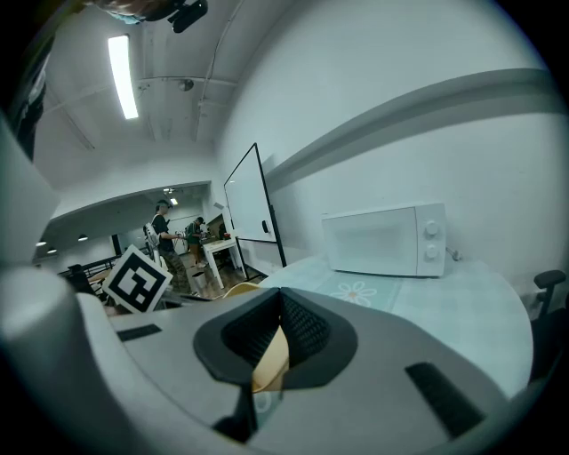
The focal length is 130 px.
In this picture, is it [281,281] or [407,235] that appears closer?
[407,235]

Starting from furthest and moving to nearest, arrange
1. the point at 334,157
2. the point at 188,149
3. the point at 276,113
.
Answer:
the point at 188,149 → the point at 276,113 → the point at 334,157

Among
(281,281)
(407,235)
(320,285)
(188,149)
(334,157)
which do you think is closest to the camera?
(407,235)

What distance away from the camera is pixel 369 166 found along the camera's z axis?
68.7 centimetres

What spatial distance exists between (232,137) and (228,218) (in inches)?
62.69

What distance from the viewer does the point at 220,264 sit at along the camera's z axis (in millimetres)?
3250

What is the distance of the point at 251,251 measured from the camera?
2454 mm

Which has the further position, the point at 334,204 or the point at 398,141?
the point at 334,204

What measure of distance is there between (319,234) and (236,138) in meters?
1.695

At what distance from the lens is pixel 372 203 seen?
72.9 centimetres

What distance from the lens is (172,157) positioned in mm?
2136

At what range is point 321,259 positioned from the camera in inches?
30.55

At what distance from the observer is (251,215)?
55.07 inches

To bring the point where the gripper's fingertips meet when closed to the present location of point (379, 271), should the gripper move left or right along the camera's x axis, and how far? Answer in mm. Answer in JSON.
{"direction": "right", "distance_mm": 363}

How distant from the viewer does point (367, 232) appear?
435mm

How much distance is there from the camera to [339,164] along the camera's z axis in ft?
2.757

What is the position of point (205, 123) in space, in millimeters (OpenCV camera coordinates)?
(-1496, -1945, 1964)

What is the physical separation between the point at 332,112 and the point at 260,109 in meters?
0.889

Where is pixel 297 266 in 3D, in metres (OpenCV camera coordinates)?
(0.075, 0.239, 0.764)

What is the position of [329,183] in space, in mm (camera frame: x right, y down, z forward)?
(330, -309, 939)

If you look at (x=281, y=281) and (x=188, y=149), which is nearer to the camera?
(x=281, y=281)

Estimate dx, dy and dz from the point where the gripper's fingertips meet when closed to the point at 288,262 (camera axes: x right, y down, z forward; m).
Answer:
(0.054, 0.404, 1.500)

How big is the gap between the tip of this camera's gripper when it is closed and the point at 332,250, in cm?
50.5

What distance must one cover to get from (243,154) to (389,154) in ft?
5.215

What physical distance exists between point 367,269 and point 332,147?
0.809 meters

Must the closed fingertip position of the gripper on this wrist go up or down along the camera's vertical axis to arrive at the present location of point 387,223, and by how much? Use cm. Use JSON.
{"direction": "up", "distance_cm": 5.9}

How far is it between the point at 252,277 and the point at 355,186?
2.164m
